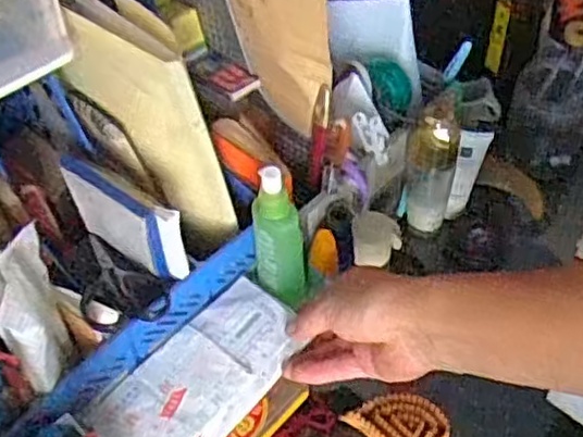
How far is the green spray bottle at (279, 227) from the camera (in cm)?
58.7
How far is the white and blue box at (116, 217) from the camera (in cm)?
57.0
